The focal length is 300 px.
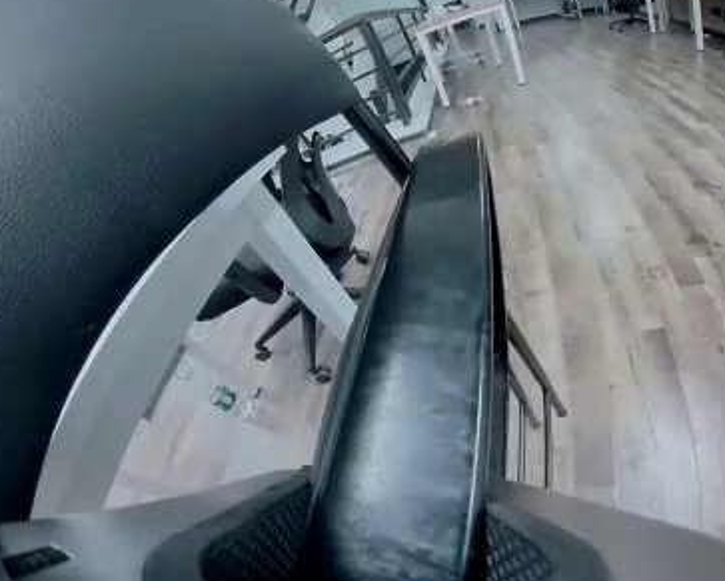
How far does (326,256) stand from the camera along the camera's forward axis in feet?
2.998

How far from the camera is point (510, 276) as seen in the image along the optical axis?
3.231ft

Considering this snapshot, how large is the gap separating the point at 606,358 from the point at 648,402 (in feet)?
0.528

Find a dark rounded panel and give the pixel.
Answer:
[8,190]

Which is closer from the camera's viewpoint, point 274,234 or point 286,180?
point 274,234

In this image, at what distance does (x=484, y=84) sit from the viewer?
2553mm

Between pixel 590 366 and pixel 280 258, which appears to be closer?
pixel 280 258

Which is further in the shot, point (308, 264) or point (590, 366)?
point (590, 366)

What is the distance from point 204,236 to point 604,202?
1356 mm

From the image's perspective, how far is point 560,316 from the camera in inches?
31.46

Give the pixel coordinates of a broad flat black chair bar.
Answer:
(430,308)

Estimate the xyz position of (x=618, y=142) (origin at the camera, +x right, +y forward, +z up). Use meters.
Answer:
(1.279, 1.174, 0.789)

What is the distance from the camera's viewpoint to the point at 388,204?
174.4 cm

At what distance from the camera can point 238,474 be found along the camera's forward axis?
3.336 feet

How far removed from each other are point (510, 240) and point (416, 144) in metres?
1.381

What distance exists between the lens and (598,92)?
160.1cm

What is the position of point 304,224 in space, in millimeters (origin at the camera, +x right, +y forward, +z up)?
(-157, 810, 180)

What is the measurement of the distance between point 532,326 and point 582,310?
0.163m

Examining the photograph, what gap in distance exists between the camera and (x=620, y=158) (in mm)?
1099
